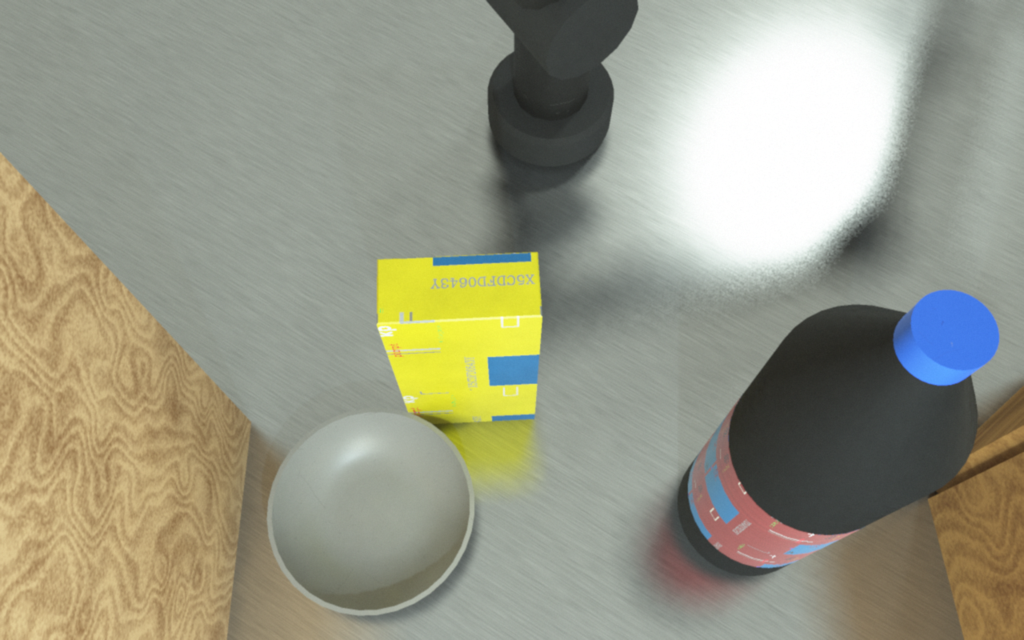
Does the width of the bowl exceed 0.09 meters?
Yes
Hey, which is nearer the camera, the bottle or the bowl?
The bottle
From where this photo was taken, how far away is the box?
0.476 meters
